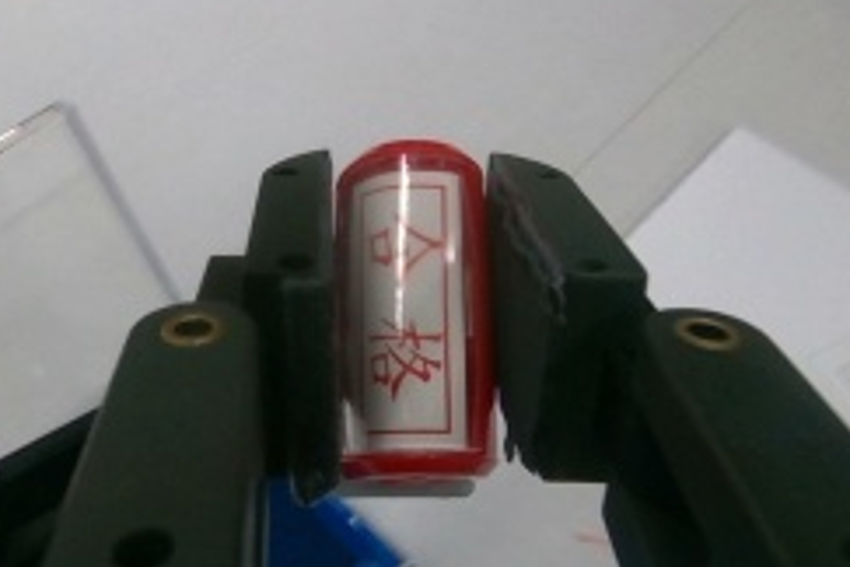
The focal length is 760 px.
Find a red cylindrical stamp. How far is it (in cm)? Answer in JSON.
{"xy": [411, 201], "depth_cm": 10.5}
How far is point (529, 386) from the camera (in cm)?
9.1
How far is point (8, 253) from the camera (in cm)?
26.0
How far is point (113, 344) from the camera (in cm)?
24.2
